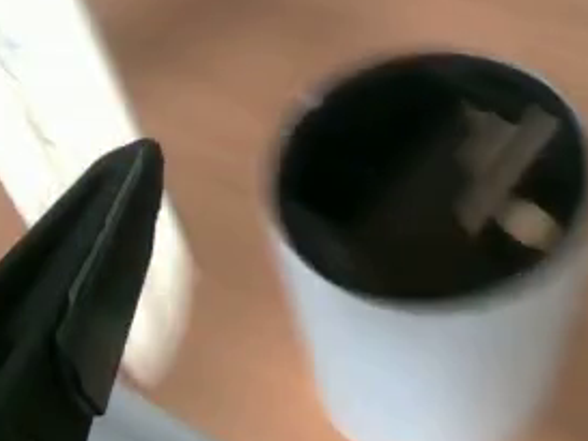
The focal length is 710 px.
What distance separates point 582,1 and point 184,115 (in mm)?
405

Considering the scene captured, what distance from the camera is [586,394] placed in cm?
43.3

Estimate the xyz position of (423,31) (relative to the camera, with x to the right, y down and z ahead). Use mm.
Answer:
(127, -187, 677)

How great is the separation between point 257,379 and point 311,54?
13.24 inches

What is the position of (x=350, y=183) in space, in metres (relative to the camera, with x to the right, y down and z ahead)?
(0.026, -0.017, 0.328)

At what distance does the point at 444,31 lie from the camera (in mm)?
672

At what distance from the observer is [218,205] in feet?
1.916

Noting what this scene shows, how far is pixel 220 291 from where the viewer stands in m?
0.533

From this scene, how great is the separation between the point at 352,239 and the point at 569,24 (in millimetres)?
460

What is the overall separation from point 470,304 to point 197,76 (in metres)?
0.480

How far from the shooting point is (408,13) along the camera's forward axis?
2.286ft

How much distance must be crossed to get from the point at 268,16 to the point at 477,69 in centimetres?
45.0

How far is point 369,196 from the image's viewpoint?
323 millimetres

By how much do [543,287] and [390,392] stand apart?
0.334 feet

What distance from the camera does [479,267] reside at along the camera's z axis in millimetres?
287

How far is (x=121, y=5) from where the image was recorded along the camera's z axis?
2.593 ft

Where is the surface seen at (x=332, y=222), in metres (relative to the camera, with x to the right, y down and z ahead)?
(0.018, 0.001, 0.316)

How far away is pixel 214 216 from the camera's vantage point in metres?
0.578
